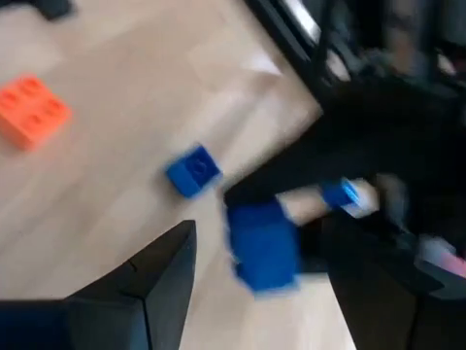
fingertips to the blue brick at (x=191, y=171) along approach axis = 12.7 cm
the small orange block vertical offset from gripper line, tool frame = up by 2.8 cm
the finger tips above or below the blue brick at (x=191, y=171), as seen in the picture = below
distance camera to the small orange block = 17.1 cm
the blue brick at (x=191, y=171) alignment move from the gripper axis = left by 3.6 cm; down by 2.4 cm
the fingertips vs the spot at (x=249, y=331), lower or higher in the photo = higher
